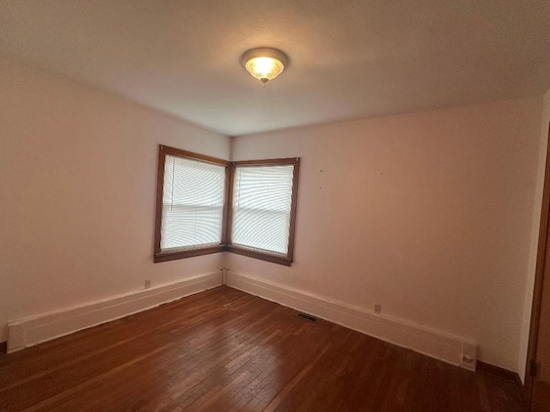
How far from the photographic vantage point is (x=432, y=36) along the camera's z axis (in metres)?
1.55

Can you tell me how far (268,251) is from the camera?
3.74 metres

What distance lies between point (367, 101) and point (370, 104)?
0.11 m

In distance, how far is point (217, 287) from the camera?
396 cm

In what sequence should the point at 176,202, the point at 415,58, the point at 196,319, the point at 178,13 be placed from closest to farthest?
the point at 178,13, the point at 415,58, the point at 196,319, the point at 176,202

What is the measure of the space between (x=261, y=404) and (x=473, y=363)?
78.4 inches

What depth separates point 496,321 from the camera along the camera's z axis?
232 cm

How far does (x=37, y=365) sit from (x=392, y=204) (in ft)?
11.6

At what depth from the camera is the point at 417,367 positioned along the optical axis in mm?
2320

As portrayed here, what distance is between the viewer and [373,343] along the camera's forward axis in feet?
8.85

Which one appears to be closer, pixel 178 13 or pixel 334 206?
pixel 178 13

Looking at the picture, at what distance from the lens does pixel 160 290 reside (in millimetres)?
3145

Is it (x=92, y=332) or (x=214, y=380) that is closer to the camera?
(x=214, y=380)

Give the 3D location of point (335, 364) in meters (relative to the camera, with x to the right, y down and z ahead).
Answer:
(0.53, 1.42, 2.25)

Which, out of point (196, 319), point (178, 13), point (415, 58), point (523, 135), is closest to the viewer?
point (178, 13)

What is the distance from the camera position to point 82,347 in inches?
84.4

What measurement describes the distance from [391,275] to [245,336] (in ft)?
5.58

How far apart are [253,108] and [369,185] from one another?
160cm

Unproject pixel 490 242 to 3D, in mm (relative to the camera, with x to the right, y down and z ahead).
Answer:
(1919, 330, 2357)

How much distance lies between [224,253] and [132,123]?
2.37m

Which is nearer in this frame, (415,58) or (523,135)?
(415,58)

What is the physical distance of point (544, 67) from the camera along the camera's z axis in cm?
182

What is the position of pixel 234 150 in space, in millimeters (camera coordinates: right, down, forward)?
(-677, -906, 4085)
